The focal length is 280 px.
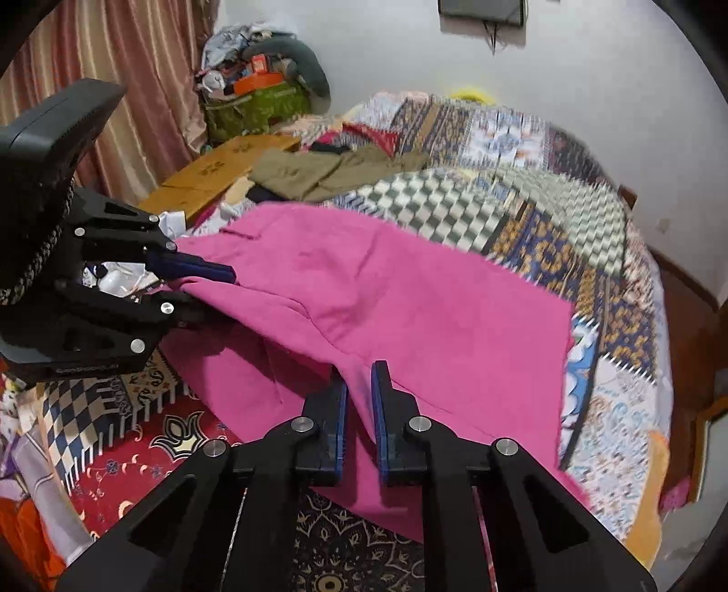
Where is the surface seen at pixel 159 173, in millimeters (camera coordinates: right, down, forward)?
(-1163, -760, 1236)

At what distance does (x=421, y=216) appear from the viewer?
311 millimetres

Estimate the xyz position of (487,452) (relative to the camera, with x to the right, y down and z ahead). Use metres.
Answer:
(0.038, 0.044, 0.067)

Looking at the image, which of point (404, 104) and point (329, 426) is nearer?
point (329, 426)

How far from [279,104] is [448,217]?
1.496m

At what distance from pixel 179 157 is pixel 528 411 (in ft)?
6.254

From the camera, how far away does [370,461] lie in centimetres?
11.8

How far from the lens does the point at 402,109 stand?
0.604 m

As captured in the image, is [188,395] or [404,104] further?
[404,104]

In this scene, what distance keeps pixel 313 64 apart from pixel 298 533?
1.817 meters

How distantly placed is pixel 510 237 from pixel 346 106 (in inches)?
62.74

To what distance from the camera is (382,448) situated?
72 mm

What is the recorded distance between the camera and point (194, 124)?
1.324m

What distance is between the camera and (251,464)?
0.205 feet

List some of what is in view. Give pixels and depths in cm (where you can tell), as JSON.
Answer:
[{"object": "tan carved board", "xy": [219, 169], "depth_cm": 66.7}, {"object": "striped curtain", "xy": [137, 68]}]

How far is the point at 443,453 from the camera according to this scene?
66 millimetres

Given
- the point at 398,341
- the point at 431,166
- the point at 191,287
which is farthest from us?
the point at 431,166

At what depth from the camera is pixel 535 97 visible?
0.857 metres
